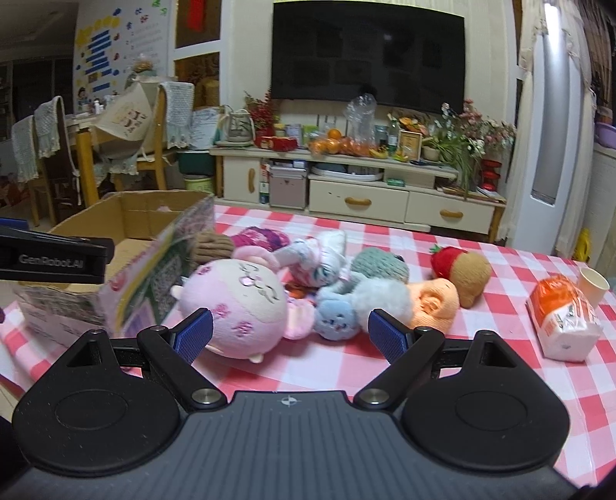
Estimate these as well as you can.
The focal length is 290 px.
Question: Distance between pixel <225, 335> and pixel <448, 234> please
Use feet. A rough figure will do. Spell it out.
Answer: five feet

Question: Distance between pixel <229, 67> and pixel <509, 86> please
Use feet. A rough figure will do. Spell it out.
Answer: six feet

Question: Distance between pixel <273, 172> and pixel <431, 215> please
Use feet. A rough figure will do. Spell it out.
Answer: three feet

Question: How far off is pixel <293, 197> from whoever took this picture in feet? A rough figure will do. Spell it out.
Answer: five feet

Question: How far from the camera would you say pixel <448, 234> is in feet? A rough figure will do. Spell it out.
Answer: five feet

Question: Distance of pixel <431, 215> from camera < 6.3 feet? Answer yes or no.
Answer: yes

